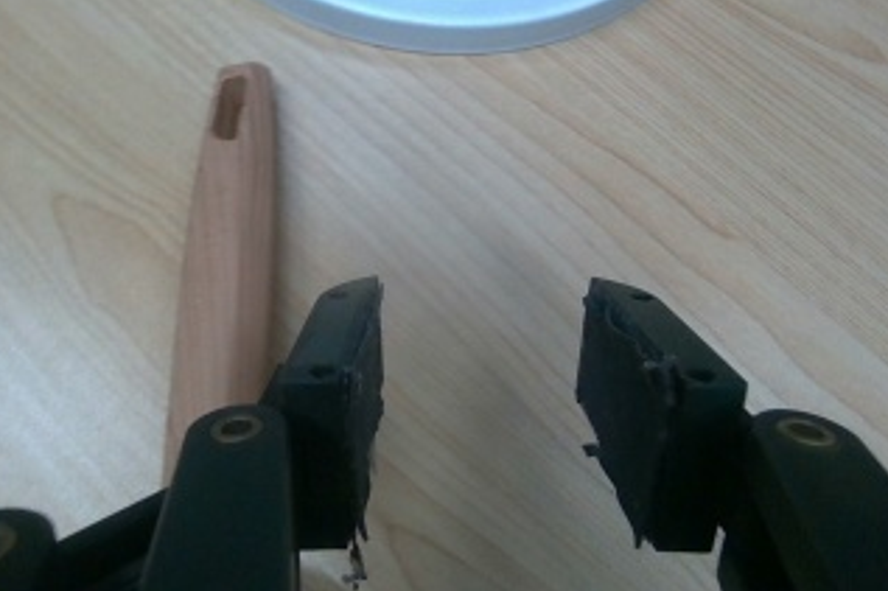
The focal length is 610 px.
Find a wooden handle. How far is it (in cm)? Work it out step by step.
Location: (228, 287)
Opposite edges: (184, 270), (273, 278)
Size in the image = sqrt((273 - 184)^2 + (278 - 270)^2) = 89 px
Actual size ≈ 2.2 cm
Distance = focal length * actual size / size in the image = 610 * 2.2 / 89 = 15.1 cm
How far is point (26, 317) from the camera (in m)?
0.158
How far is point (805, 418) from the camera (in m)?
0.069
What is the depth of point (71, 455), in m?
0.150
